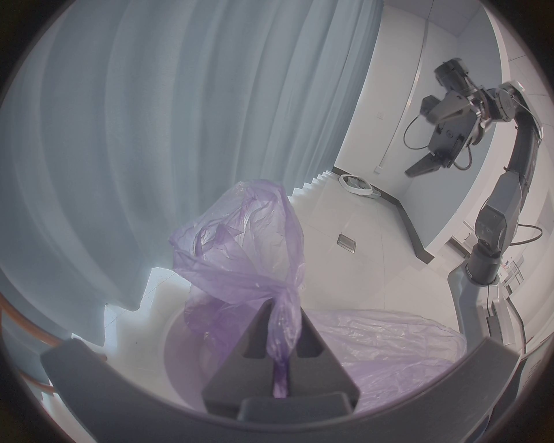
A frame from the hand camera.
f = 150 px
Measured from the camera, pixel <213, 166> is 436 mm away.
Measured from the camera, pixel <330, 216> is 1047 mm away.
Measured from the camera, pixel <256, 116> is 454 mm away.
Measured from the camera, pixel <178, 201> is 345 mm away.
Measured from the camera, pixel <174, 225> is 337 mm away.
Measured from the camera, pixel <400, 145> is 1423 mm away.
